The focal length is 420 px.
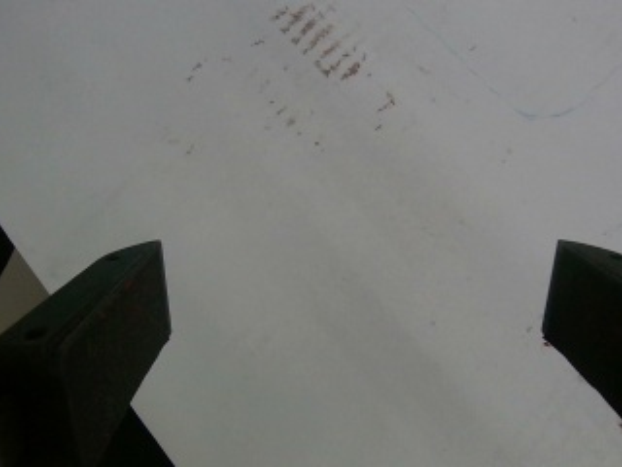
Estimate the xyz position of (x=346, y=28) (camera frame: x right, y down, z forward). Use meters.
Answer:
(0.025, -0.141, 0.290)

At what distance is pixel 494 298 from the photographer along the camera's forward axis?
25.0cm

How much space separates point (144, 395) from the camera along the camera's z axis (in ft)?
0.81

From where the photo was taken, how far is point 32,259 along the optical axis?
0.872ft

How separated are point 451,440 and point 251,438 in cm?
11.3

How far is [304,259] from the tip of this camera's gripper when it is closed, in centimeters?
14.8

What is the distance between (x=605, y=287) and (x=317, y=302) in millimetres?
185

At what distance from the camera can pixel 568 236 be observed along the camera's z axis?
0.26 metres

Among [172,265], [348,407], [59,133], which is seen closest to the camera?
[348,407]

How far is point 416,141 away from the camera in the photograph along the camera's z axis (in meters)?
0.27

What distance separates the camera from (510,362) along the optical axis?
9.55 inches

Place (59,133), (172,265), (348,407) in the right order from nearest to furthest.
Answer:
1. (348,407)
2. (172,265)
3. (59,133)

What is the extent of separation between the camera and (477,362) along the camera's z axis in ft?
0.80

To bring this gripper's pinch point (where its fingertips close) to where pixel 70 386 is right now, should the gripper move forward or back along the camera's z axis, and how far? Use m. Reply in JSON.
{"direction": "back", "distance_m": 0.052}

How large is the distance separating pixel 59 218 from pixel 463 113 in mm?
270

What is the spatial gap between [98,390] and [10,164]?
277mm

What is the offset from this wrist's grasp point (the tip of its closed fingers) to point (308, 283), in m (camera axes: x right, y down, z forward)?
(-0.012, 0.024, 0.144)

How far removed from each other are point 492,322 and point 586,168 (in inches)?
4.59

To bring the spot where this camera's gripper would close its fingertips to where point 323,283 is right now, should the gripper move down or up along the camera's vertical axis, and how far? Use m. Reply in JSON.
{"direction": "down", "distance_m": 0.024}

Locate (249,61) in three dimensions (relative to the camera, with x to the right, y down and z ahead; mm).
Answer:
(-41, -117, 288)

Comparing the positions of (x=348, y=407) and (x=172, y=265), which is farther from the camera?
(x=172, y=265)

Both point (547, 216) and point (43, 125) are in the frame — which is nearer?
point (547, 216)

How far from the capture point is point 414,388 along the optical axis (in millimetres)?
242

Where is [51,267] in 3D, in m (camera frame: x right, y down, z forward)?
(-0.162, 0.021, 0.265)

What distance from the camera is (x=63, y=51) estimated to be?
29.4 centimetres

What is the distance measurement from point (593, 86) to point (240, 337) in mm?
281

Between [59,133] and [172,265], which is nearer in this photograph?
[172,265]
